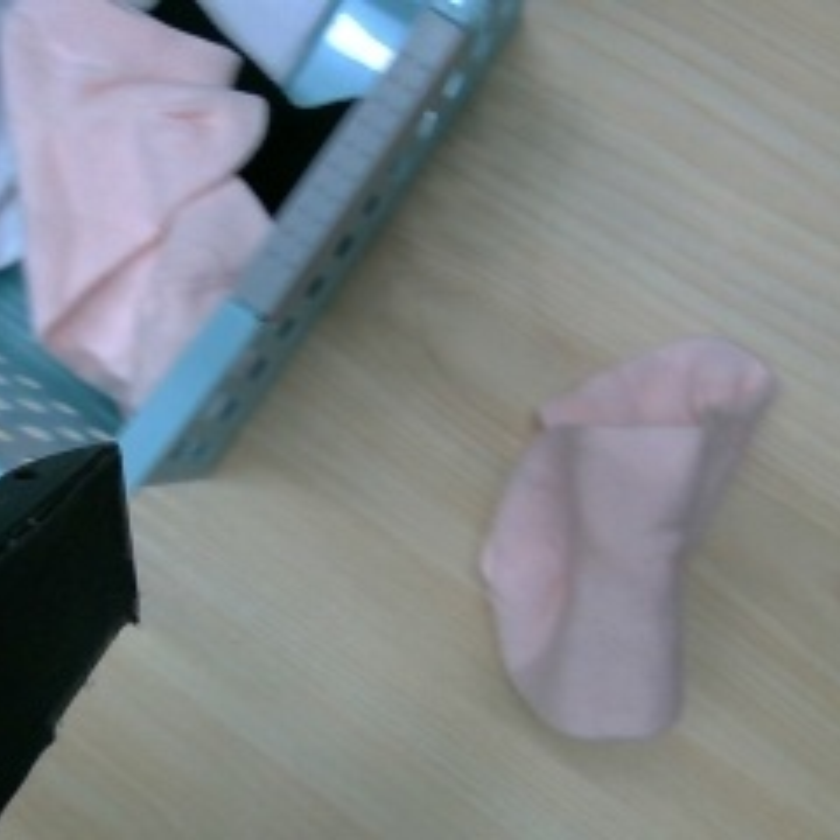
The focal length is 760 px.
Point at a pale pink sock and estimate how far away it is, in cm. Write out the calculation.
Pixel: (628, 463)
Edges: (553, 726), (665, 347)
Size in the image = sqrt((665 - 553)**2 + (726 - 347)**2) = 395 px
True size ~ 12.4 cm
Depth = focal length * true size / size in the image = 760 * 12.4 / 395 = 23.9 cm
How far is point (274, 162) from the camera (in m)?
0.243
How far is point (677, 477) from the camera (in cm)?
23.8
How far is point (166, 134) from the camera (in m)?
0.215
